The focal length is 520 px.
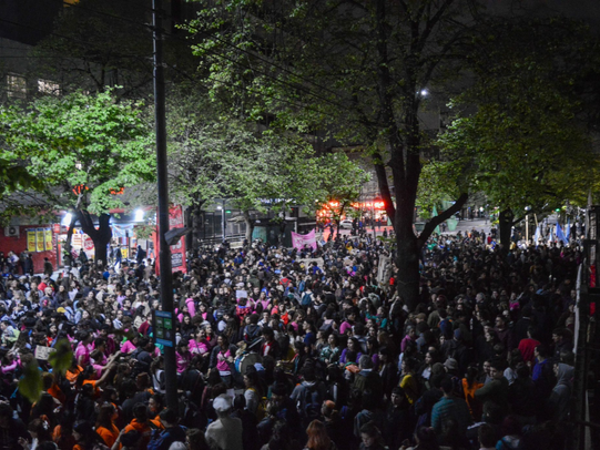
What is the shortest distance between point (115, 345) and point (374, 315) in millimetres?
5579

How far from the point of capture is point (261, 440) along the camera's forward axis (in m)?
6.00

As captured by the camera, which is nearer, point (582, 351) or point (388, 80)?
point (582, 351)

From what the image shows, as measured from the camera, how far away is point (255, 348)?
30.6 ft

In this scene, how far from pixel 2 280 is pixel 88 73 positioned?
1179cm

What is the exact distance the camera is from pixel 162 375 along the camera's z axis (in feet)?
26.8

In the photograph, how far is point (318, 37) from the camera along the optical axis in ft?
43.4

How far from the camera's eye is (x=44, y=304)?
14007 millimetres

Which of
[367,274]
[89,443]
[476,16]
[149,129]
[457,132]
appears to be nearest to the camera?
[89,443]

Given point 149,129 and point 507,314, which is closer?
point 507,314

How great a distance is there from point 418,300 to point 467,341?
5467 millimetres

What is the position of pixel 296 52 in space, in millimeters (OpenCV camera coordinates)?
(-82, -4414, 13313)

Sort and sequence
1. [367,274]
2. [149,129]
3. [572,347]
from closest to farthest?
[572,347] < [367,274] < [149,129]

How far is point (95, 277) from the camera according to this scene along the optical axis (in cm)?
1967

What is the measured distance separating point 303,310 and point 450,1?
8.24 m

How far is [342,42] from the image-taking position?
13.0m

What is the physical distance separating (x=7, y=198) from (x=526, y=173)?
44.5 feet

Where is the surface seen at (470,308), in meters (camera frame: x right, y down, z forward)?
(3.82, 1.87, 11.51)

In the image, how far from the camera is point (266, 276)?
61.6ft

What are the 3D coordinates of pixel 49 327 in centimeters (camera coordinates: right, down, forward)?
(-519, 212, 1092)

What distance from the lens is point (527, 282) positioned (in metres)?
16.5

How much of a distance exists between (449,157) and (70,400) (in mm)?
14694
